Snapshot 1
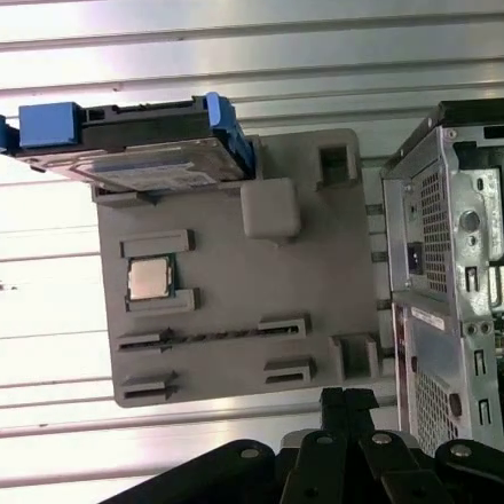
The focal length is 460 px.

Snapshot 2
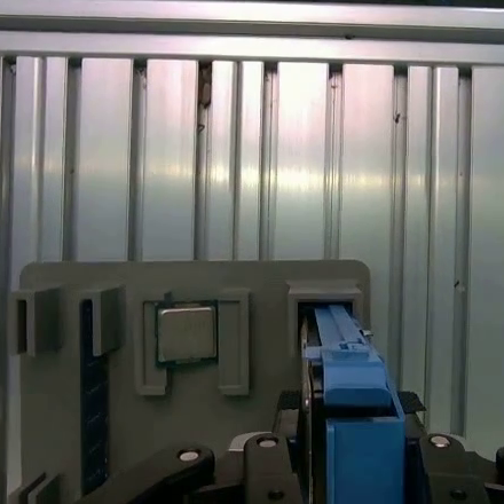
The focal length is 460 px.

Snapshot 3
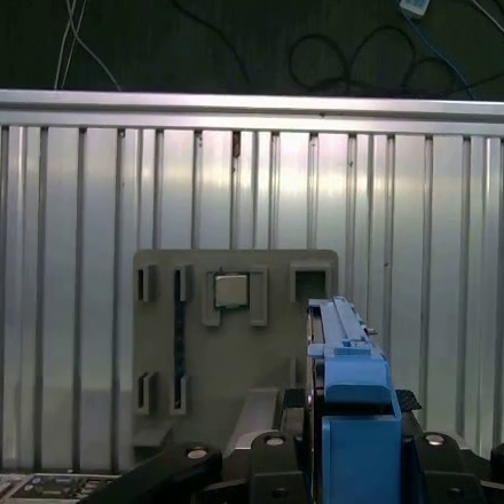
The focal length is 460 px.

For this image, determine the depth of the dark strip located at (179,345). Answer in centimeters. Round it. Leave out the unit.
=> 45
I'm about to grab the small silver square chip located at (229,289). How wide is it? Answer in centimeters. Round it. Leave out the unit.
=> 3
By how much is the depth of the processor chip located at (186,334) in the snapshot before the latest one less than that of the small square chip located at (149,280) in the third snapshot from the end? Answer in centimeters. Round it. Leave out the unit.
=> 10
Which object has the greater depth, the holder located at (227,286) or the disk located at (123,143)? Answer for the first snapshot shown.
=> holder
